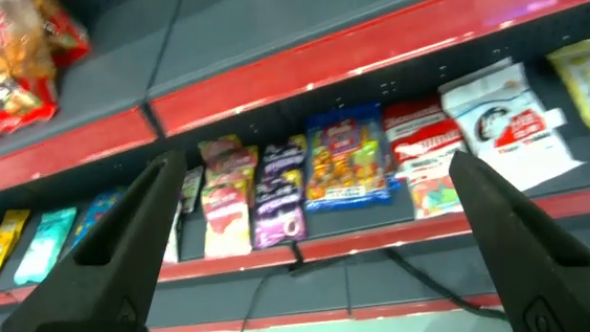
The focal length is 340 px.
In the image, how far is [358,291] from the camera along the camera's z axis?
0.949m

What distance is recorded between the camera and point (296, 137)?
31.00 inches

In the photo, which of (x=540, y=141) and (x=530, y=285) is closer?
(x=530, y=285)

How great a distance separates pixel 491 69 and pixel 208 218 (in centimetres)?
64.8

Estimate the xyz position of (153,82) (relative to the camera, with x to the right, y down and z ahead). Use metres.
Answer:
(-0.158, -0.093, 0.387)

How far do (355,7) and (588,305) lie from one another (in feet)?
0.938

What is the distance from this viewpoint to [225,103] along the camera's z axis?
0.348 meters

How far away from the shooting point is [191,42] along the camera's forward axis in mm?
401

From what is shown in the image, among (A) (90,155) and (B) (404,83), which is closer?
(A) (90,155)

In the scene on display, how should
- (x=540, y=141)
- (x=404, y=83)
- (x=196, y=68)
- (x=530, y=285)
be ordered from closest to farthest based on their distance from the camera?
(x=530, y=285) → (x=196, y=68) → (x=540, y=141) → (x=404, y=83)

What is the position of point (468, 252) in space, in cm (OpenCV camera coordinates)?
(45.5, 22.9, 90.0)

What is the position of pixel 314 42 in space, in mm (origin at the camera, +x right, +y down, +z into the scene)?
(17, -107, 304)

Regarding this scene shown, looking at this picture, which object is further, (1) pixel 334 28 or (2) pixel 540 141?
(2) pixel 540 141

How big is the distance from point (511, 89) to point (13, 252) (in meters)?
1.318

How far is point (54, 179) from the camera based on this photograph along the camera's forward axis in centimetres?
97.9

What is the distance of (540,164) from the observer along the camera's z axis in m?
0.557

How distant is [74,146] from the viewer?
0.414 metres

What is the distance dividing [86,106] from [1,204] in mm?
962

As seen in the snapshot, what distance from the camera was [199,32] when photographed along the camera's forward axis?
1.333 feet

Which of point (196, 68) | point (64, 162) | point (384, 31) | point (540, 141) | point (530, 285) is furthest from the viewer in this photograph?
point (540, 141)

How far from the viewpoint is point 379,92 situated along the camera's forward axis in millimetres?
743

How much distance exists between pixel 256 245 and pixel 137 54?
0.412 meters

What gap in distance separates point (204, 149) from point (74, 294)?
0.834 m
